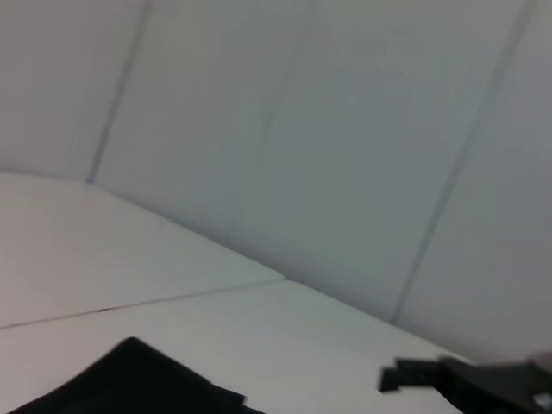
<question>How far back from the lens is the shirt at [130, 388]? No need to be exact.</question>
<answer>17 inches.</answer>
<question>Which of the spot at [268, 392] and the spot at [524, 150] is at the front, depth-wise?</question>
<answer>The spot at [268, 392].</answer>
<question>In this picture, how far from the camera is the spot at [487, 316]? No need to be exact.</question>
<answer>34 inches.</answer>
